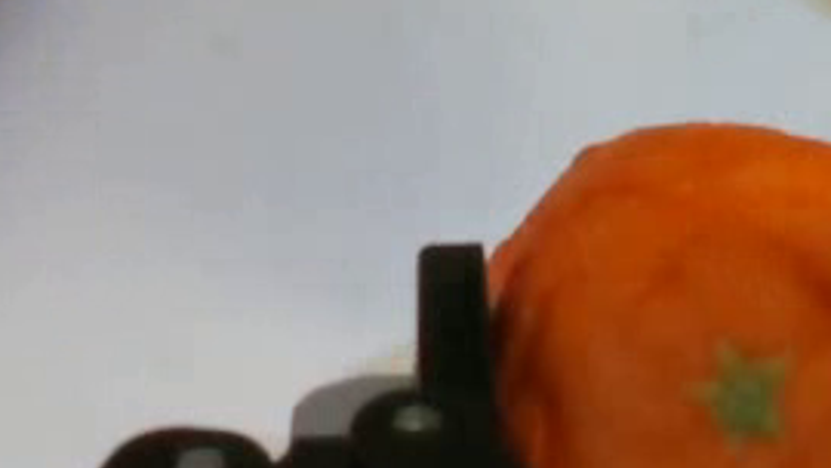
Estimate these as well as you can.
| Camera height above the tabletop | 315 mm |
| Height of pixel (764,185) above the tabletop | 144 mm |
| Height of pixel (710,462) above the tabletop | 154 mm |
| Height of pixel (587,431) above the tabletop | 150 mm |
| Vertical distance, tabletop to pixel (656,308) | 151 mm |
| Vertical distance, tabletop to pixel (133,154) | 0 mm |
